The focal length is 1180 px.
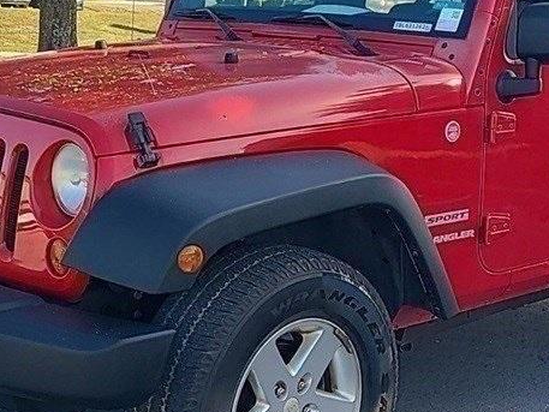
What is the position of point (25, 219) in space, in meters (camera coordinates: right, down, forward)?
(-0.68, 0.04, 3.25)

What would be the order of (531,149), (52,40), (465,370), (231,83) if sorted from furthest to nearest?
(52,40) > (465,370) > (531,149) > (231,83)

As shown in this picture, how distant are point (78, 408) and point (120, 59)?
57.2 inches

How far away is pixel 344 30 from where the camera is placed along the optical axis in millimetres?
4232

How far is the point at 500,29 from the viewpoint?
13.2 feet

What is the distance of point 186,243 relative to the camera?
2.97 metres

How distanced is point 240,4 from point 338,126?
1.36 metres

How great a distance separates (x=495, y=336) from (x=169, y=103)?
2893mm

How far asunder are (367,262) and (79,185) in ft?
3.60

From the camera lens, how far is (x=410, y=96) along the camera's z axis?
12.3ft

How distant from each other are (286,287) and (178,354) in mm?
359

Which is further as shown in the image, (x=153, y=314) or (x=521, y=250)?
(x=521, y=250)

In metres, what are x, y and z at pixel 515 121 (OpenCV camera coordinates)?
(0.84, -0.29, 4.08)

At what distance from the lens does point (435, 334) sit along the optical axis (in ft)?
14.1

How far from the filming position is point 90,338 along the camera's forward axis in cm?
300

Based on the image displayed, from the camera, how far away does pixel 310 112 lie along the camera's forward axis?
3486 millimetres

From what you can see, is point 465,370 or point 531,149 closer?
point 531,149

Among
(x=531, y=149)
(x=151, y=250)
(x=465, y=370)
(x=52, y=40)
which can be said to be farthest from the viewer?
(x=52, y=40)

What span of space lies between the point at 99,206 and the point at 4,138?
44 centimetres

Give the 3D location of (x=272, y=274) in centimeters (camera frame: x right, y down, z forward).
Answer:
(-1, 19, 326)

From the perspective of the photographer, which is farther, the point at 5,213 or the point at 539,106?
the point at 539,106

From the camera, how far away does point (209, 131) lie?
3.26m

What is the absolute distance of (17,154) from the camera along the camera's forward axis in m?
3.28
